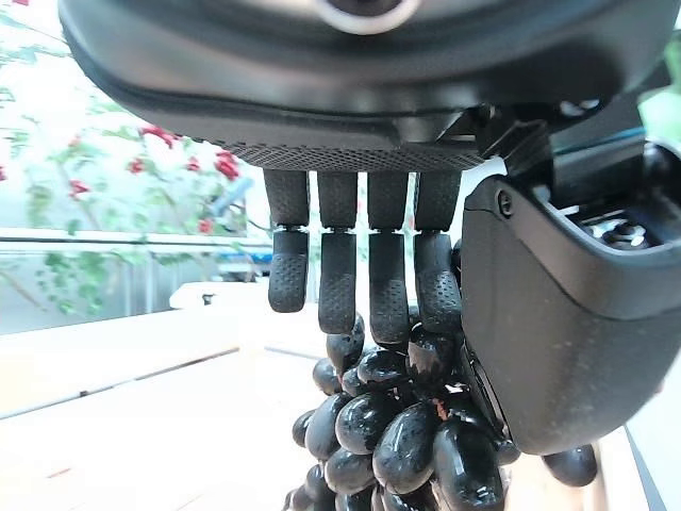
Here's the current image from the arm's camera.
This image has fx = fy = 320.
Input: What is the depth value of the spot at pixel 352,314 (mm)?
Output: Approx. 131 millimetres
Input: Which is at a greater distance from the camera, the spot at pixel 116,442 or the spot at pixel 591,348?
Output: The spot at pixel 116,442
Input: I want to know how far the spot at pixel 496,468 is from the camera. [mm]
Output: Approx. 95 millimetres
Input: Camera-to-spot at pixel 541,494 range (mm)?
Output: Approx. 224 millimetres
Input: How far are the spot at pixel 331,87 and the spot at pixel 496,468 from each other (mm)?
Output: Approx. 108 millimetres
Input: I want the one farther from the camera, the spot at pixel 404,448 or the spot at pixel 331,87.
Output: The spot at pixel 404,448
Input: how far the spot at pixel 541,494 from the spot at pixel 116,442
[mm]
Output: Approx. 368 millimetres
